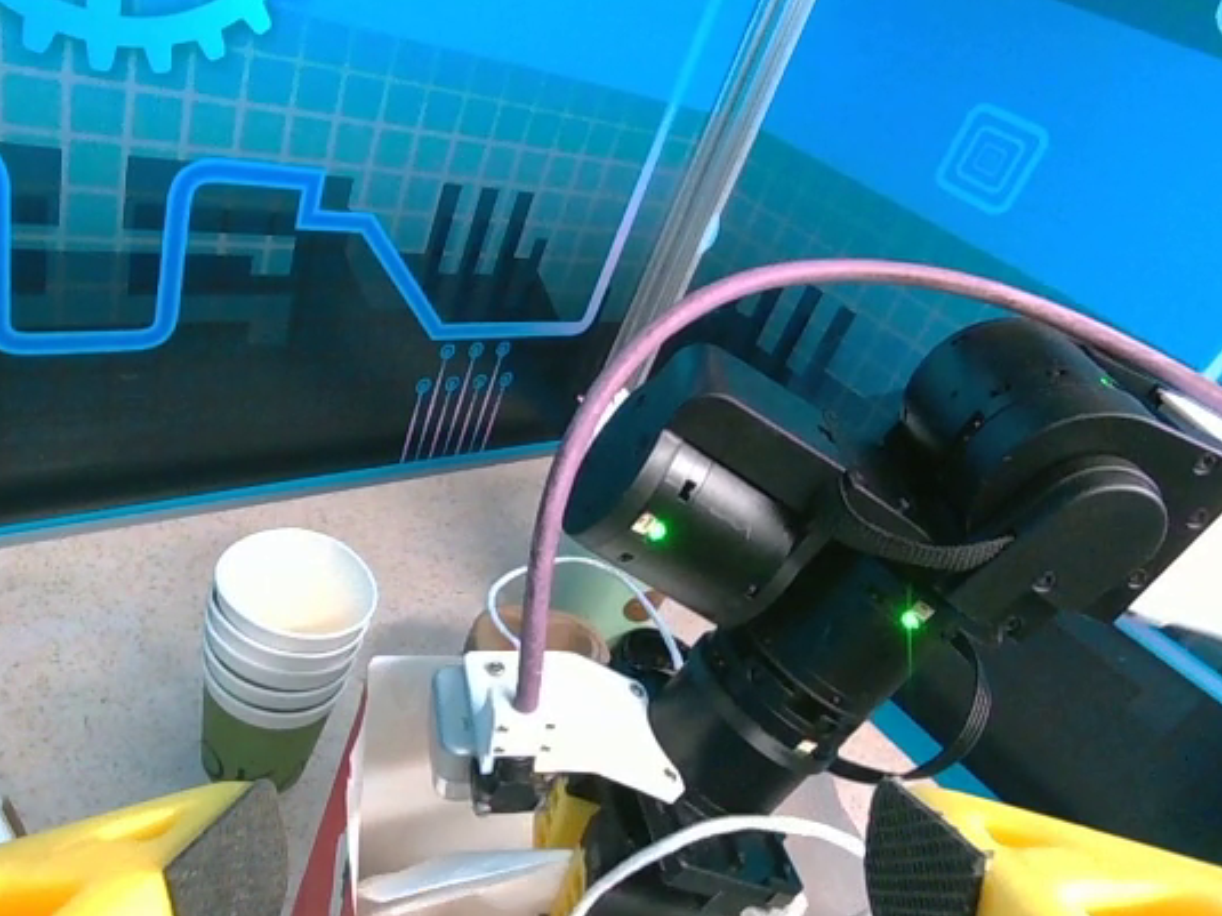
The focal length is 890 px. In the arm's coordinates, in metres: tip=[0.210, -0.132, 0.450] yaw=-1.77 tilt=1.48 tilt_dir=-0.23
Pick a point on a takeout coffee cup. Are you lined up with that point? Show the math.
Takeout coffee cup: at (288, 638)
Where the gripper would land, going straight down: below the image
Gap right in the image ~ -0.062 m
Gap up in the image ~ 0.292 m
Image right, in the arm's axes = (cos(yaw), sin(yaw)) = (cos(-1.77), sin(-1.77)) = (-0.198, -0.980)
Image up, in the arm's axes = (-sin(yaw), cos(yaw)) = (0.980, -0.198)
Move = gap right * image right + gap up * image up = -0.062 * (-0.198, -0.980) + 0.292 * (0.980, -0.198) = (0.298, 0.003) m
New position = tip + move = (0.210, -0.132) + (0.298, 0.003) = (0.508, -0.129) m
Length of the move = sqrt(0.298**2 + 0.003**2) = 0.298 m
Lined up (within 0.02 m)? 0.298 >= 0.02, so no
